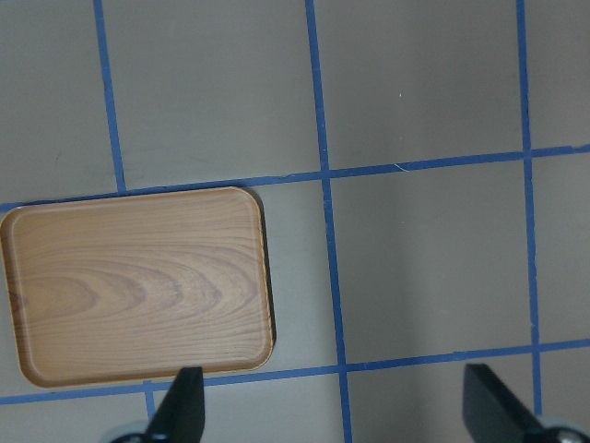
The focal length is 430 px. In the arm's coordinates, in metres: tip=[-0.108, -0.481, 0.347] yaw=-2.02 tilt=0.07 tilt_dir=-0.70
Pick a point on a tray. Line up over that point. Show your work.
Tray: pixel (144, 286)
Going straight down, the gripper lands at: (305, 257)
Gap right in the image ≈ -0.197 m
Gap up in the image ≈ -0.031 m
Image right, in the arm's axes = (cos(yaw), sin(yaw)) = (cos(-2.02), sin(-2.02)) = (-0.434, -0.901)
Image up, in the arm's axes = (-sin(yaw), cos(yaw)) = (0.901, -0.434)
Move = gap right × image right + gap up × image up = -0.197 × (-0.434, -0.901) + (-0.031) × (0.901, -0.434) = (0.058, 0.191) m
New position = tip + move = (-0.108, -0.481) + (0.058, 0.191) = (-0.050, -0.290) m
Length of the move = √(0.058² + 0.191²) = 0.200 m
Lined up before moving (within 0.02 m)? 0.200 ≥ 0.02, so no
